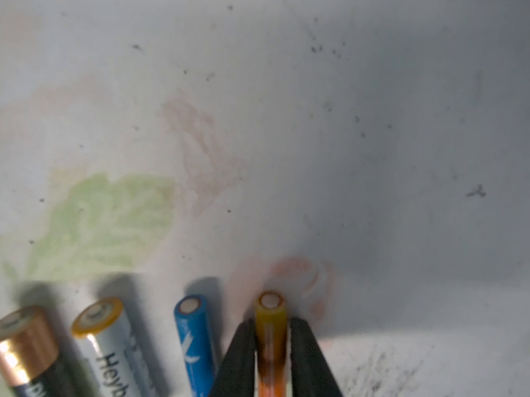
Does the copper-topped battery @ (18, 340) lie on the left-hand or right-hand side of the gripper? left
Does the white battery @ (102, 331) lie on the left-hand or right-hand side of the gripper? left
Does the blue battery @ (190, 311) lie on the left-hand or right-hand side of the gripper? left
